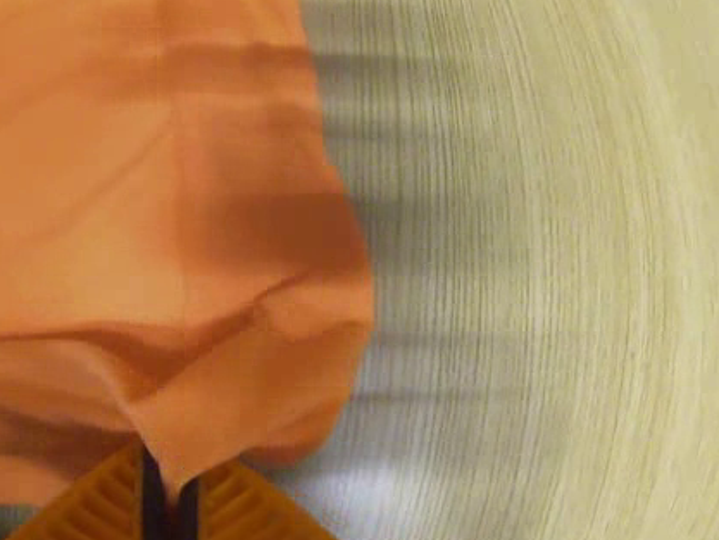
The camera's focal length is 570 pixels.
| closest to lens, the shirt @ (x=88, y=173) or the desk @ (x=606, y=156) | the shirt |
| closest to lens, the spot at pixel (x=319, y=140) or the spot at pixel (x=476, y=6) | the spot at pixel (x=319, y=140) |
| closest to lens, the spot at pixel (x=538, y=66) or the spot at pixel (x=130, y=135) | the spot at pixel (x=130, y=135) |
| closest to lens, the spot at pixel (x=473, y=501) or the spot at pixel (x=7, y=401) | the spot at pixel (x=7, y=401) |
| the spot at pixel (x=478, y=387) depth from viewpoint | 0.209 meters |
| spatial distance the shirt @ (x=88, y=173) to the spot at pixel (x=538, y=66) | 0.214 meters |
